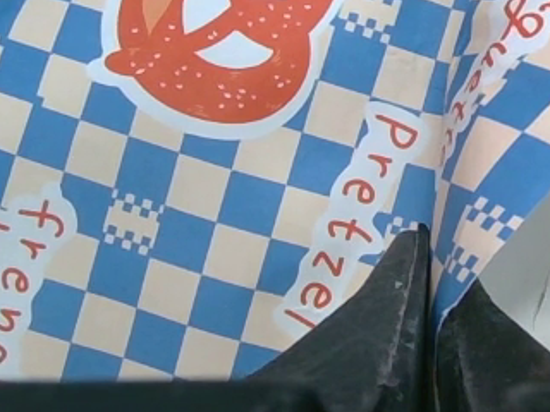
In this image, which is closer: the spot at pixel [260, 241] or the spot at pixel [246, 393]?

The spot at pixel [246, 393].

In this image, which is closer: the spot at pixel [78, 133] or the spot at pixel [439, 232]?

The spot at pixel [439, 232].

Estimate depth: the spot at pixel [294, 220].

19.5 centimetres.

